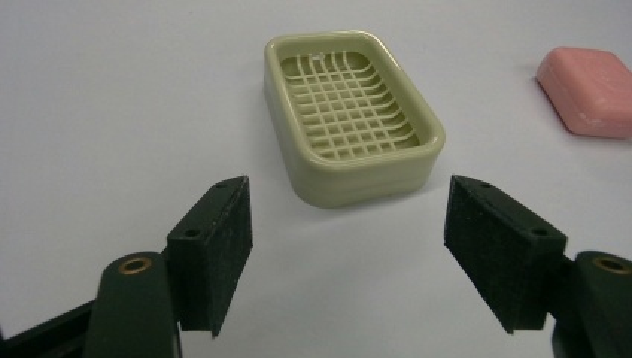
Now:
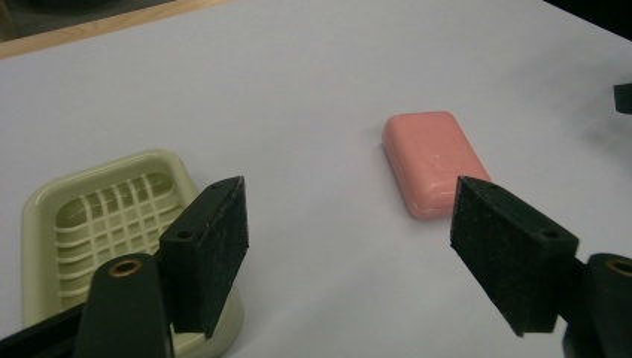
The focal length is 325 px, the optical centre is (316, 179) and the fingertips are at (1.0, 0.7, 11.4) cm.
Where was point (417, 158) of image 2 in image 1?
[585, 78]
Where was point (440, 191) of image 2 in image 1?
[610, 105]
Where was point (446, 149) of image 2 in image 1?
[614, 76]
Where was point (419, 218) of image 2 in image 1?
[577, 133]
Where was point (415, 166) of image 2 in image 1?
[583, 84]
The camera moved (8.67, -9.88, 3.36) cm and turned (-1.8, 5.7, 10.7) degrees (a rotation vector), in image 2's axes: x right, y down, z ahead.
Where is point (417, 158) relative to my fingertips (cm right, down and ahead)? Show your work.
In image 1: (585, 78)
Lens distortion: small
With the camera's turn undone = (585, 78) rotated by (1.8, -5.7, -10.7) degrees = (515, 31)
Disparity in y = 31 - 158 = -127 px
Pixels from centre = 31 - 179 = -148 px
Depth = (focal length * move down - pixels from centre * move ahead) / disparity = (325 * (-9.88) - (-148) * 3.36) / (-127) = (-3211 - (-497.28)) / (-127) = -2713.72 / (-127) = 21.4 cm
Right of the camera = (x - centre x) * depth / focal length = (417 - 316) * 21.4 / 325 = 6.7 cm
Down from the camera = (y - centre y) * depth / focal length = (158 - 179) * 21.4 / 325 = -1.4 cm
From the fingertips = (right, down, depth) - fingertips = (6.7, -1.4, 21.4) - (1.0, 0.7, 11.4) = (5.7, -2.1, 10.0) cm
Between the fingers? no
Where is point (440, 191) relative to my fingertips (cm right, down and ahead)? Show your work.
In image 1: (610, 105)
Lens distortion: small
With the camera's turn undone = (610, 105) rotated by (1.8, -5.7, -10.7) degrees = (541, 53)
Disparity in y = 53 - 191 = -138 px
Pixels from centre = 53 - 179 = -126 px
Depth = (focal length * move down - pixels from centre * move ahead) / disparity = (325 * (-9.88) - (-126) * 3.36) / (-138) = (-3211 - (-423.36)) / (-138) = -2787.64 / (-138) = 20.2 cm
Right of the camera = (x - centre x) * depth / focal length = (440 - 316) * 20.2 / 325 = 7.7 cm
Down from the camera = (y - centre y) * depth / focal length = (191 - 179) * 20.2 / 325 = 0.7 cm
From the fingertips = (right, down, depth) - fingertips = (7.7, 0.7, 20.2) - (1.0, 0.7, 11.4) = (6.7, 0.0, 8.8) cm
Between the fingers? no
